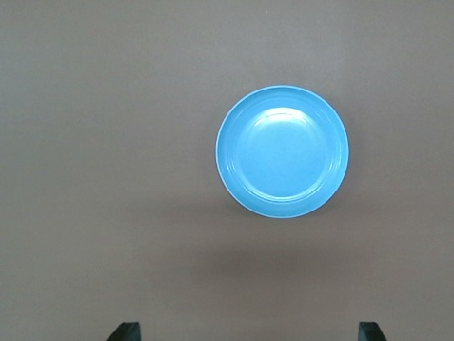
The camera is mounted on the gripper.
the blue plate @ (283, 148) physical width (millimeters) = 196
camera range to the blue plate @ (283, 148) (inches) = 22.3
